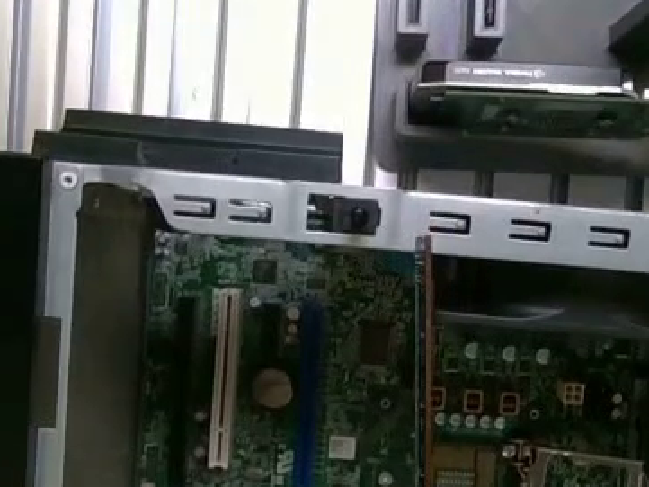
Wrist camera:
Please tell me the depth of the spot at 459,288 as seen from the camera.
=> 21.5 centimetres
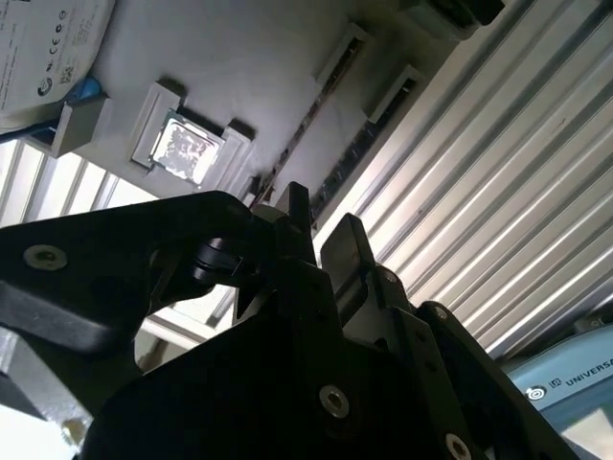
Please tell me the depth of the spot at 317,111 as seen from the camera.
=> 22.9 centimetres
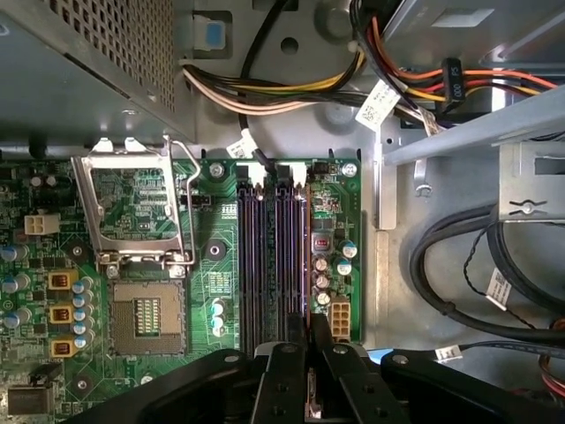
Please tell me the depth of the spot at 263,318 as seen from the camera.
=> 18.8 centimetres
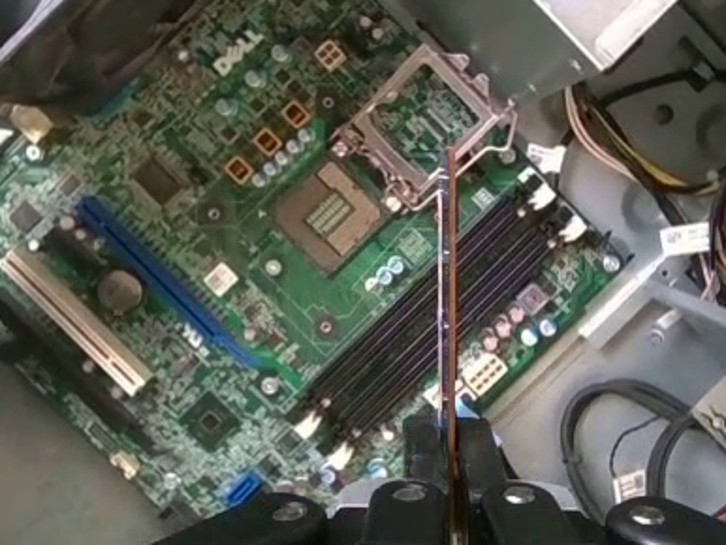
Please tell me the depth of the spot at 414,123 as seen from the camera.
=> 34.3 centimetres
